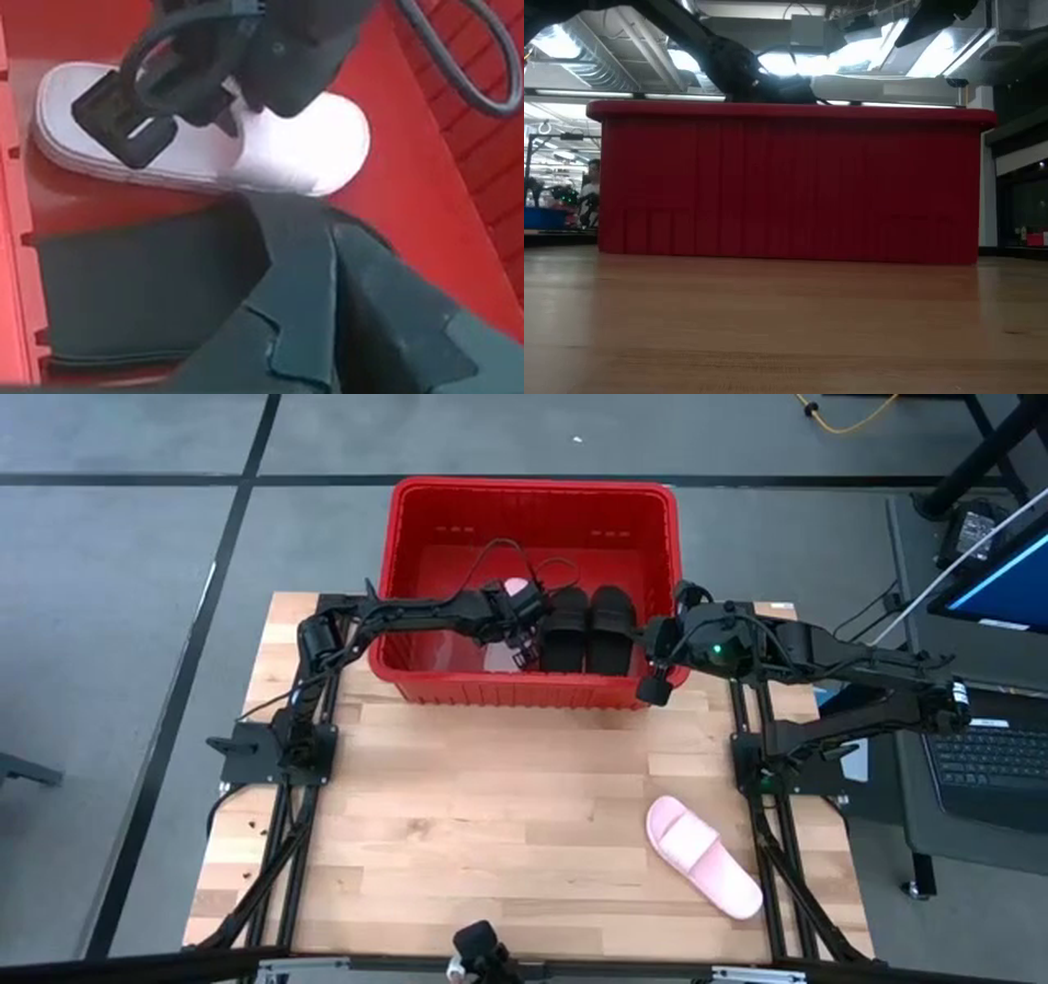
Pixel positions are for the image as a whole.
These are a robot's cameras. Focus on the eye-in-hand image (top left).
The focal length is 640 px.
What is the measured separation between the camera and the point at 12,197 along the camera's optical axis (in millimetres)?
207

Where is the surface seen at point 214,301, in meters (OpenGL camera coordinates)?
(-0.030, -0.065, -0.407)

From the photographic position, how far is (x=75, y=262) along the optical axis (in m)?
0.390

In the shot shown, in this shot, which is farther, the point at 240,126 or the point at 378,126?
the point at 378,126

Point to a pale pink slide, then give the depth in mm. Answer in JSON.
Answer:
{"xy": [285, 147], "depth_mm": 447}

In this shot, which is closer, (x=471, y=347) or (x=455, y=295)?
(x=471, y=347)

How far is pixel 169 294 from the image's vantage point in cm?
40.0

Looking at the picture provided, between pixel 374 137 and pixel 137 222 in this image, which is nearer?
pixel 137 222

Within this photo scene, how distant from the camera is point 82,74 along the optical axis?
44.2 cm

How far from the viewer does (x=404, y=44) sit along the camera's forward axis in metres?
0.625

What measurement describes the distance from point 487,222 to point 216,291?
27.1cm

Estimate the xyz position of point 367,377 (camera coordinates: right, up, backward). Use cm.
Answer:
(1.3, -2.2, -8.0)

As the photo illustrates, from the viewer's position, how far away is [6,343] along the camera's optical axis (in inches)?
7.31

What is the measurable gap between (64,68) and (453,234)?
0.339 meters

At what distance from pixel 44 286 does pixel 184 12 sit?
18.1cm

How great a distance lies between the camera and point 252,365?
6.3 cm

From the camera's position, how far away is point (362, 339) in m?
0.081

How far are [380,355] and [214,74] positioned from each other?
0.265m
